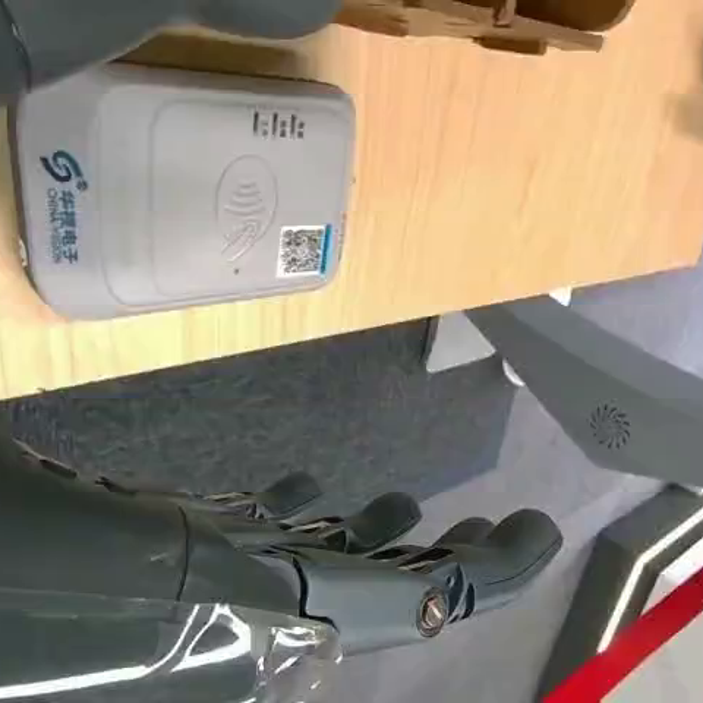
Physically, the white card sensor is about 13.0 cm in length.
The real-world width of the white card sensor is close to 8.7 cm.
